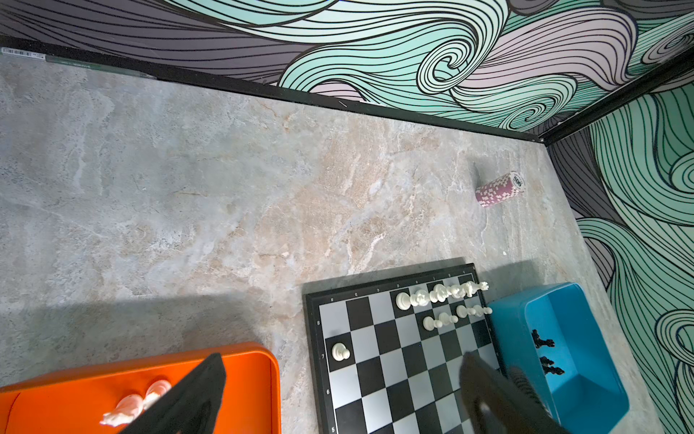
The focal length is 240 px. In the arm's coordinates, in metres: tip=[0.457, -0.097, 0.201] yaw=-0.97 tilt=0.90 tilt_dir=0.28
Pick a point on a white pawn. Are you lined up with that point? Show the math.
White pawn: at (341, 353)
Going straight down, the gripper lands at: (271, 339)
Offset right in the image: about 0.070 m
Offset up in the image: about -0.013 m
Image right, in the arm's axes = (cos(yaw), sin(yaw)) = (cos(-0.97), sin(-0.97)) = (0.565, -0.825)
Image up, in the arm's axes = (-sin(yaw), cos(yaw)) = (0.825, 0.565)
Move = offset right * image right + offset up * image up = 0.070 * (0.565, -0.825) + (-0.013) * (0.825, 0.565) = (0.029, -0.065) m
Target = tip + move = (0.457, -0.097) + (0.029, -0.065) = (0.486, -0.162) m
Length of the move = sqrt(0.029^2 + (-0.065)^2) = 0.071 m
Lined up (within 0.02 m)? 0.071 >= 0.02, so no
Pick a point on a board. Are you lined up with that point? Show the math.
Board: at (391, 391)
Going straight down, the gripper lands at: (271, 339)
Offset right in the image: about 0.136 m
Offset up in the image: about -0.052 m
Image right, in the arm's axes = (cos(yaw), sin(yaw)) = (cos(-0.97), sin(-0.97)) = (0.565, -0.825)
Image up, in the arm's axes = (-sin(yaw), cos(yaw)) = (0.825, 0.565)
Move = offset right * image right + offset up * image up = 0.136 * (0.565, -0.825) + (-0.052) * (0.825, 0.565) = (0.034, -0.142) m
Target = tip + move = (0.457, -0.097) + (0.034, -0.142) = (0.491, -0.239) m
Length of the move = sqrt(0.034^2 + (-0.142)^2) = 0.146 m
Lined up (within 0.02 m)? 0.146 >= 0.02, so no
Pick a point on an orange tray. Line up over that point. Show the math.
Orange tray: at (59, 403)
Going straight down, the gripper lands at: (271, 339)
Offset right in the image: about -0.157 m
Offset up in the image: about -0.039 m
Image right, in the arm's axes = (cos(yaw), sin(yaw)) = (cos(-0.97), sin(-0.97)) = (0.565, -0.825)
Image up, in the arm's axes = (-sin(yaw), cos(yaw)) = (0.825, 0.565)
Move = offset right * image right + offset up * image up = -0.157 * (0.565, -0.825) + (-0.039) * (0.825, 0.565) = (-0.121, 0.107) m
Target = tip + move = (0.457, -0.097) + (-0.121, 0.107) = (0.336, 0.010) m
Length of the move = sqrt((-0.121)^2 + 0.107^2) = 0.162 m
Lined up before moving (within 0.02 m)? 0.162 >= 0.02, so no
